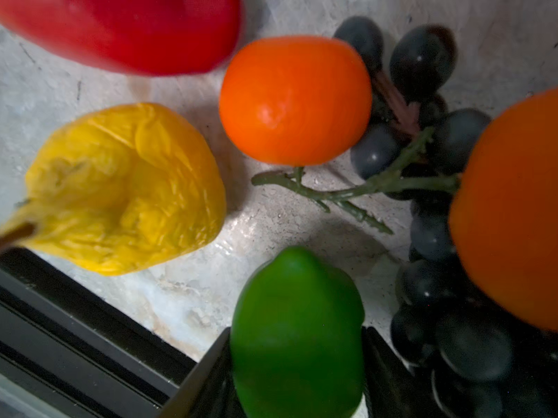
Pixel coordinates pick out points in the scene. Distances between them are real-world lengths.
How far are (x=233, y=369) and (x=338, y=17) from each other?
0.12m

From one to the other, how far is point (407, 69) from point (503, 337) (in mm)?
75

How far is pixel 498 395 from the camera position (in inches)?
2.54

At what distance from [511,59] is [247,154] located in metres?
0.11

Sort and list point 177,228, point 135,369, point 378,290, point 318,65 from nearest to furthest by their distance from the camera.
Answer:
point 318,65
point 177,228
point 378,290
point 135,369

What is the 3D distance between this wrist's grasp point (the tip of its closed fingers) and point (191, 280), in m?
0.06

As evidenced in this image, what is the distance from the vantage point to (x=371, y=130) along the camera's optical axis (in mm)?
71

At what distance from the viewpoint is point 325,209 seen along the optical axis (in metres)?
0.10

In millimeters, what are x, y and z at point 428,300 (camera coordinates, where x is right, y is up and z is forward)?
(49, -28, 72)

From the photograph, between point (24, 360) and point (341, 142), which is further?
point (24, 360)

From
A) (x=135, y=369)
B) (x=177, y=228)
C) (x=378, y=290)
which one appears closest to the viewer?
(x=177, y=228)

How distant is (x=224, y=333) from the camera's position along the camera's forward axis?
9.0 centimetres

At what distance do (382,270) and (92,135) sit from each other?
0.372 ft

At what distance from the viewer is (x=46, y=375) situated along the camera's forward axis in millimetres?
143

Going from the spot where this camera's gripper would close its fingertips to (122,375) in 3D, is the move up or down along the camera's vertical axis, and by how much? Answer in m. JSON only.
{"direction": "down", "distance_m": 0.036}

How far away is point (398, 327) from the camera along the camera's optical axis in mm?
83

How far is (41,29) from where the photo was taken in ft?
0.21

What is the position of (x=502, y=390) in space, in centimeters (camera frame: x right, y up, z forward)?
(6.6, -5.0, 6.4)

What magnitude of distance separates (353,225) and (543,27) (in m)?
0.10

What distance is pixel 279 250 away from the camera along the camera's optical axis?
11.1 cm

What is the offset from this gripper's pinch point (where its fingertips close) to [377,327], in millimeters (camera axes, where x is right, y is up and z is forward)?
(41, -5, 18)

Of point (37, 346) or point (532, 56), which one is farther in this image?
point (37, 346)

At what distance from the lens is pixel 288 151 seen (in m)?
0.06

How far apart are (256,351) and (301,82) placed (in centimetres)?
7.3

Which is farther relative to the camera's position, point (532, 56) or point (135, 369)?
point (135, 369)

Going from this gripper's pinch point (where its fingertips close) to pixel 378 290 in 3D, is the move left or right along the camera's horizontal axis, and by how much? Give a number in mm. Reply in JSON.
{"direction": "right", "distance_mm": 40}

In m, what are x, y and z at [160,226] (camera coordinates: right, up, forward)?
(-0.033, -0.004, 0.069)
